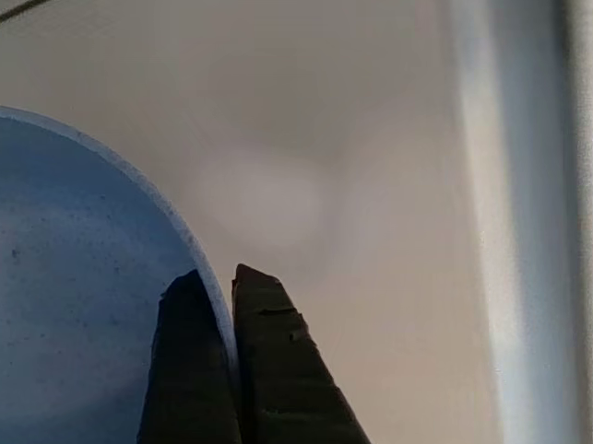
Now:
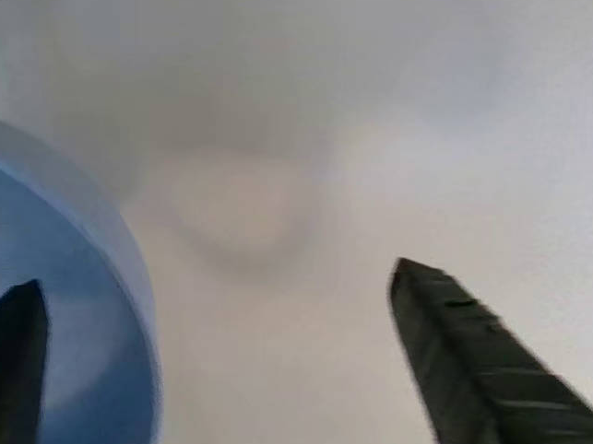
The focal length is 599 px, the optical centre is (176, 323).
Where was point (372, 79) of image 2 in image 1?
[196, 129]
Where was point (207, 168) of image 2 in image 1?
hidden
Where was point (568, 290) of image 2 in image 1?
[365, 298]
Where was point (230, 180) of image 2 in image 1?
hidden
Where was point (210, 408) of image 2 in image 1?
hidden
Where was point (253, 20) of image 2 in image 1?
[106, 84]
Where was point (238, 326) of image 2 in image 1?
hidden
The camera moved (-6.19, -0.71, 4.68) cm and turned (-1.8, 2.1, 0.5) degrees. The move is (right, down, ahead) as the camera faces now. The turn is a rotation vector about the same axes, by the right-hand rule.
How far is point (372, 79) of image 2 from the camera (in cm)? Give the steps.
In image 1: (196, 129)
Lens distortion: small
Corrected for the turn = (196, 129) rotated by (1.8, -2.1, -0.5) degrees = (172, 108)
Shift in x = 172 − 372 = -200 px
Pixels from centre = 172 − 176 = -4 px
Depth = (focal length × move right − pixels from centre × move ahead) ÷ shift = (599 × (-6.19) − (-4) × 4.68) ÷ (-200) = (-3707.81 − (-18.72)) ÷ (-200) = -3689.09 ÷ (-200) = 18.4 cm
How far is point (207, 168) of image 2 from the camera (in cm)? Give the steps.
In image 1: hidden, so can't triangulate
Depth ≈ 22.1 cm
